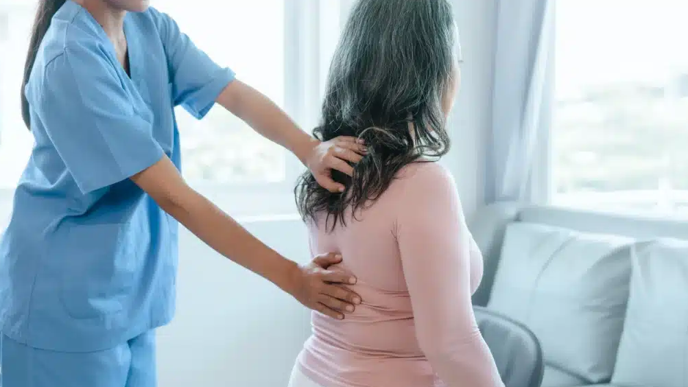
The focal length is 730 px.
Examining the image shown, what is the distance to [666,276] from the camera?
1943 millimetres

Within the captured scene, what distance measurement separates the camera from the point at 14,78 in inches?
95.1

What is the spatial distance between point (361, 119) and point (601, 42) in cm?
171

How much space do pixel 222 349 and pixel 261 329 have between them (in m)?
0.15

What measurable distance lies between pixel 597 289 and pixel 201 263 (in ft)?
4.00

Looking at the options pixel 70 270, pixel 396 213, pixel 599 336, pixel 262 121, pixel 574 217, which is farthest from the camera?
pixel 574 217

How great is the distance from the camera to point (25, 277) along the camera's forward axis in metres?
1.27

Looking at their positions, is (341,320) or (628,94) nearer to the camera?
(341,320)

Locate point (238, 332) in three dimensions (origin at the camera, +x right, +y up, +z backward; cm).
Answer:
(-35, -47, -246)

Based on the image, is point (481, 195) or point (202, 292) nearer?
point (202, 292)

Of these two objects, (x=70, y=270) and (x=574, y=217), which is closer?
(x=70, y=270)

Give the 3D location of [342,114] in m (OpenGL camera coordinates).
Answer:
(0.00, 0.13, -1.20)

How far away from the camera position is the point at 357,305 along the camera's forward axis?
1.11 meters

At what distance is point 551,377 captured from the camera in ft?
7.09

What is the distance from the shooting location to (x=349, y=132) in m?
1.22

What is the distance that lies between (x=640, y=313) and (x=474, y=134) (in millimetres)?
1090

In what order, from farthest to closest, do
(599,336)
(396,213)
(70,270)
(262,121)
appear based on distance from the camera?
(599,336) → (262,121) → (70,270) → (396,213)

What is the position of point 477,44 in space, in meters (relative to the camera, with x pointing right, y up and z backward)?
(0.51, 0.58, -2.83)

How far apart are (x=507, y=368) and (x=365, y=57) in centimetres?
93

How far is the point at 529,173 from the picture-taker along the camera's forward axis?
2762 mm

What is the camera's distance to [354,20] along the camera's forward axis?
1.20 m

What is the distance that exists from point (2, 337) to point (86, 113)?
451mm

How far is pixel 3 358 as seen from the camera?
4.24 feet
